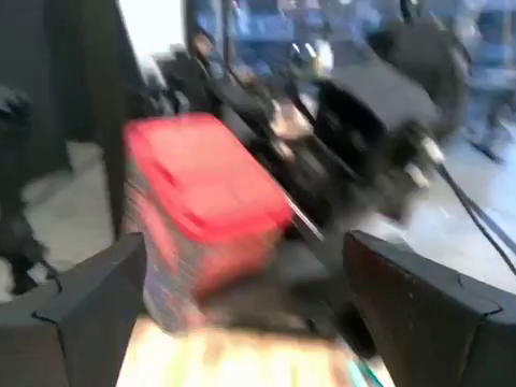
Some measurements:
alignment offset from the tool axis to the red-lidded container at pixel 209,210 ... Left by 0.6 inches, up by 0.2 inches
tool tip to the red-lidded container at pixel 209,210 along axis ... 0.8 inches
